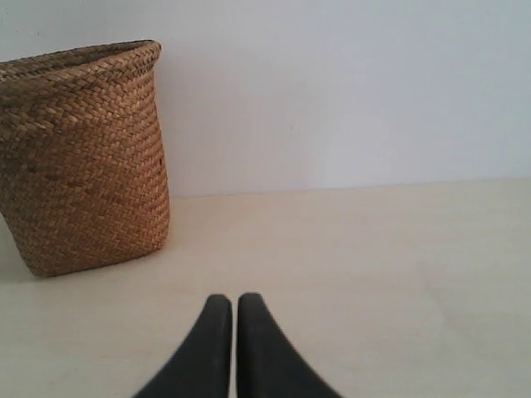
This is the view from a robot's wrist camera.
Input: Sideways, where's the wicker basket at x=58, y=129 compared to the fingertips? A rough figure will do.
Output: 0.17 m to the left or so.
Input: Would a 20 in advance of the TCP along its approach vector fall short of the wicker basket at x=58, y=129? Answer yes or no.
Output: no
